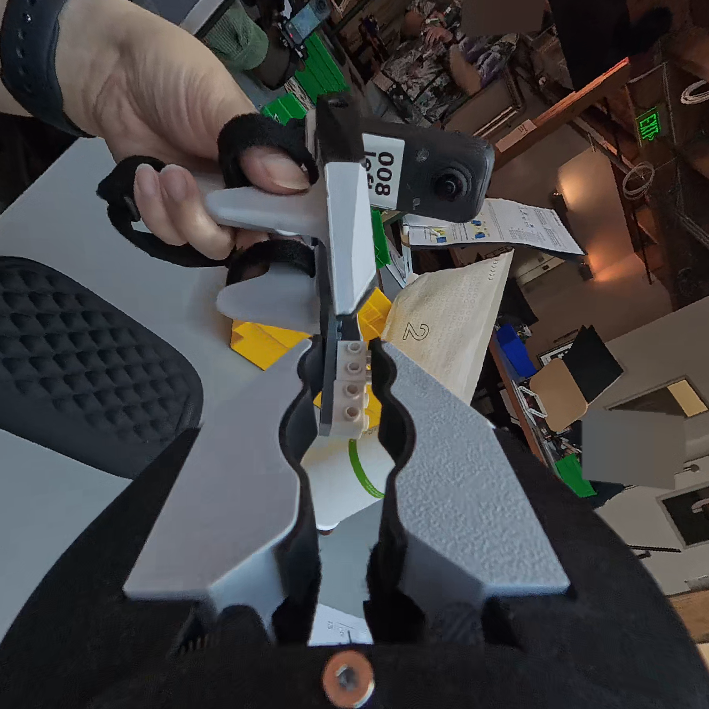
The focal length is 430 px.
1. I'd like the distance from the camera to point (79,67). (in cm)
It's about 20.4 cm away.
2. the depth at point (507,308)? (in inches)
That's 139.4 in.
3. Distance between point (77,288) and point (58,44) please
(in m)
Roughly 0.173 m.
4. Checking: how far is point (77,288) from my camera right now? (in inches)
It's about 12.9 in away.
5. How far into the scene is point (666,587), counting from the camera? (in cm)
361.9 cm or so.
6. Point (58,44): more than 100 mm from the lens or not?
Yes.
